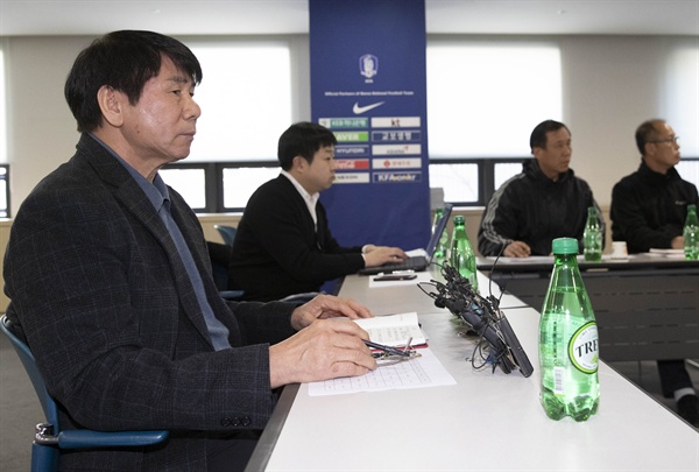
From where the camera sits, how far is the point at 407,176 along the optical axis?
238 inches

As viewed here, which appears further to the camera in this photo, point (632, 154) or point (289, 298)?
point (632, 154)

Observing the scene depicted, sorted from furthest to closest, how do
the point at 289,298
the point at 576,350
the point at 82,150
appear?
the point at 289,298 > the point at 82,150 > the point at 576,350

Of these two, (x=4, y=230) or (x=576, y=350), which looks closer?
(x=576, y=350)

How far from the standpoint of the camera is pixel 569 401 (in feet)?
3.43

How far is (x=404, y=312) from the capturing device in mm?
2096

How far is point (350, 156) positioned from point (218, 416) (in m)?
4.95

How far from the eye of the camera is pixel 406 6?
597cm

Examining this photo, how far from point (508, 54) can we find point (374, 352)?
645cm

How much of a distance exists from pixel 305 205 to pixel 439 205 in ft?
5.87

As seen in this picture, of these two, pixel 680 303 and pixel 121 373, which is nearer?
pixel 121 373

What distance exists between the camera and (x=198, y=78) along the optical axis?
5.52 feet

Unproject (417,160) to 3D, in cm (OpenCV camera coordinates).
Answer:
(58, -65, 602)

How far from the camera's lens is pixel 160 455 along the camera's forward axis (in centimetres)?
137

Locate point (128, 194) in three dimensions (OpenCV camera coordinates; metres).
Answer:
(-0.45, -0.08, 1.42)

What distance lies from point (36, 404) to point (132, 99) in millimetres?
3257

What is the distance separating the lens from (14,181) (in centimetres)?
724

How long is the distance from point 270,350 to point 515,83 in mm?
6632

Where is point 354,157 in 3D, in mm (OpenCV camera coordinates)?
(45, -670, 6031)

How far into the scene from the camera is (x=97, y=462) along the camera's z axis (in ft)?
4.25

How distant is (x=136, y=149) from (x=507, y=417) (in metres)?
0.97

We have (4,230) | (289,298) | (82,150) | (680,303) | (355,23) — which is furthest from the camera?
(4,230)

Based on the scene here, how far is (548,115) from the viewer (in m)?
7.42
